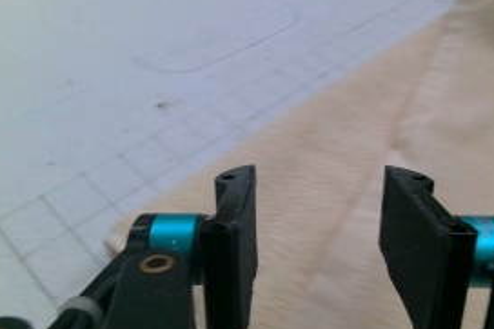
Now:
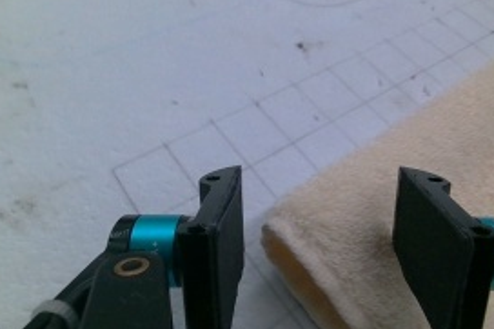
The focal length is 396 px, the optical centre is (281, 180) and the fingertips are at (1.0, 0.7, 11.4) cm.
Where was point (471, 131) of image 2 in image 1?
[274, 153]
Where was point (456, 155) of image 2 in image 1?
[266, 171]
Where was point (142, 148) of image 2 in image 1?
[21, 201]
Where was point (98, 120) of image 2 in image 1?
out of view
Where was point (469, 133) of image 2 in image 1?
[272, 154]
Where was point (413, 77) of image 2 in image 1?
[252, 118]
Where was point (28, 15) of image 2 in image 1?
out of view
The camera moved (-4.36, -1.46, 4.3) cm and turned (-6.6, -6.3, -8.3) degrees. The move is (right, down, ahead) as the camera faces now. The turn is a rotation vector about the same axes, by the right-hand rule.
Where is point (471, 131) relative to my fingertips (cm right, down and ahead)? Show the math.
Match in image 1: (274, 153)
Lens distortion: small
With the camera's turn undone = (274, 153) rotated by (6.6, 6.3, 8.3) degrees = (325, 109)
Parallax in x = 325 − 471 = -146 px
Pixels from centre = 325 − 281 = 44 px
Depth = (focal length × move right − pixels from centre × move ahead) ÷ parallax = (396 × (-4.36) − 44 × 4.3) ÷ (-146) = (-1726.56 − 189.2) ÷ (-146) = -1915.76 ÷ (-146) = 13.1 cm
Right of the camera = (x − centre x) × depth ÷ focal length = (471 − 281) × 13.1 ÷ 396 = 6.3 cm
Down from the camera = (y − centre y) × depth ÷ focal length = (131 − 180) × 13.1 ÷ 396 = -1.6 cm
From the fingertips = (right, down, depth) − fingertips = (6.3, -1.6, 13.1) − (1.0, 0.7, 11.4) = (5.3, -2.3, 1.7) cm
Is that point where the fingertips would close? no
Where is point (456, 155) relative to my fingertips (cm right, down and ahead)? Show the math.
Match in image 1: (266, 171)
Lens distortion: small
With the camera's turn undone = (266, 171) rotated by (6.6, 6.3, 8.3) degrees = (314, 126)
Parallax in x = 314 − 456 = -142 px
Pixels from centre = 314 − 281 = 33 px
Depth = (focal length × move right − pixels from centre × move ahead) ÷ parallax = (396 × (-4.36) − 33 × 4.3) ÷ (-142) = (-1726.56 − 141.9) ÷ (-142) = -1868.46 ÷ (-142) = 13.2 cm
Right of the camera = (x − centre x) × depth ÷ focal length = (456 − 281) × 13.2 ÷ 396 = 5.8 cm
Down from the camera = (y − centre y) × depth ÷ focal length = (155 − 180) × 13.2 ÷ 396 = -0.8 cm
From the fingertips = (right, down, depth) − fingertips = (5.8, -0.8, 13.2) − (1.0, 0.7, 11.4) = (4.8, -1.5, 1.8) cm
Is that point where the fingertips would close? no
